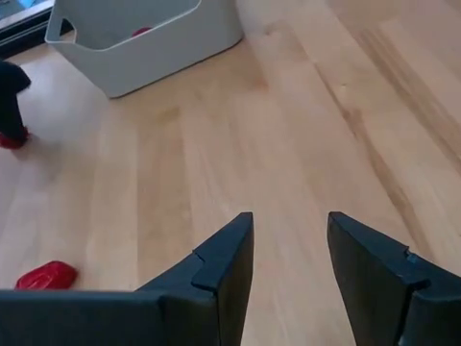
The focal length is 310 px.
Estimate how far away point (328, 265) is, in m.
0.194
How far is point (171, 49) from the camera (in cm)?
32.4
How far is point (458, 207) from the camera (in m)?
0.191
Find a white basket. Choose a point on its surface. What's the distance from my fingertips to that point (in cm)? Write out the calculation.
Where the fingertips would meet: pixel (294, 231), depth ~ 11.0 cm
White basket: pixel (123, 61), depth ~ 31.8 cm
Ahead = object depth - fingertip depth = 31.8 - 11.0 = 20.8 cm
Right of the fingertips ~ -15.6 cm
Down from the fingertips ~ -13.7 cm
Total distance = sqrt(ahead**2 + right**2 + down**2) = sqrt(20.8**2 + (-15.6)**2 + (-13.7)**2) = 29.4 cm
